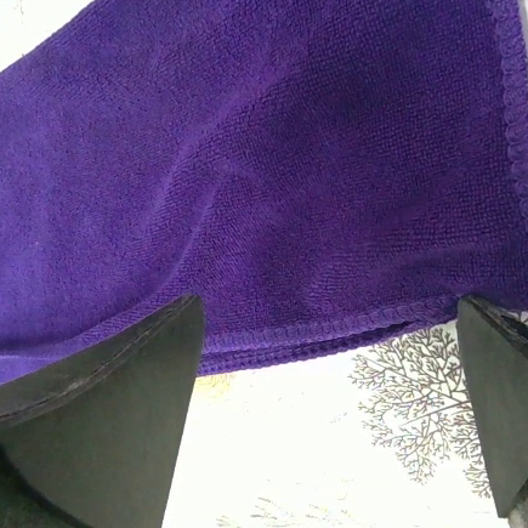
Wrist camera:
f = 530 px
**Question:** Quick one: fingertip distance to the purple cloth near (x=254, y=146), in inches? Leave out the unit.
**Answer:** 2.2

